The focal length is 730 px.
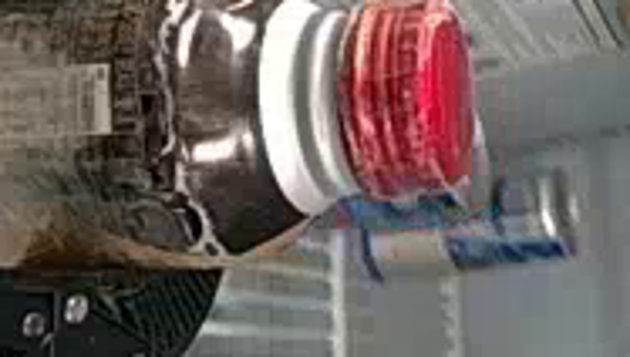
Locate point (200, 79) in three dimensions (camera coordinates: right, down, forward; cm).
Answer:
(-1.9, -1.7, 13.1)

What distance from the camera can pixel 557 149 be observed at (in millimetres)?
563

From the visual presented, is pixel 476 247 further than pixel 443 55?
Yes

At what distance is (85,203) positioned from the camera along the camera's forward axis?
14.7 centimetres

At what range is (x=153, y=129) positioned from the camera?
133 millimetres

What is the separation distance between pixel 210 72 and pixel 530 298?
483mm

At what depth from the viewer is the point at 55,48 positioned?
0.14 meters

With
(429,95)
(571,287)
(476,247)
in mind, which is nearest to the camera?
(429,95)

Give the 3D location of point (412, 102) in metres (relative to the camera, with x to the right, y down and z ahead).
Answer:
(0.017, -0.013, 0.123)

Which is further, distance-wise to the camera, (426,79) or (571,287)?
(571,287)

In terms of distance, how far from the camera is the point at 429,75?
0.409ft

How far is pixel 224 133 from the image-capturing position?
0.13 m

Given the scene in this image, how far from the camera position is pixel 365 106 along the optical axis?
127 millimetres

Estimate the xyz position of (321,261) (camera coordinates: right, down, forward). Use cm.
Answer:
(0.6, 4.8, 44.6)

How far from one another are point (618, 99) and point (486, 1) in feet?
0.54

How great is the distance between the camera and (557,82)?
1.472 feet

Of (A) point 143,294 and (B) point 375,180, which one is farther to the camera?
(A) point 143,294

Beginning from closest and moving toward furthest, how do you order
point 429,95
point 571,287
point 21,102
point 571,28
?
point 429,95, point 21,102, point 571,28, point 571,287

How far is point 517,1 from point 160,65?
26.9 centimetres

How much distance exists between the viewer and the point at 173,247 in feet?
0.48

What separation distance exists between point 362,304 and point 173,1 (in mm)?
390

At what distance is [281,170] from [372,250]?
326 mm

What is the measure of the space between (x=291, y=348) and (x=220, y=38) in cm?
31.1
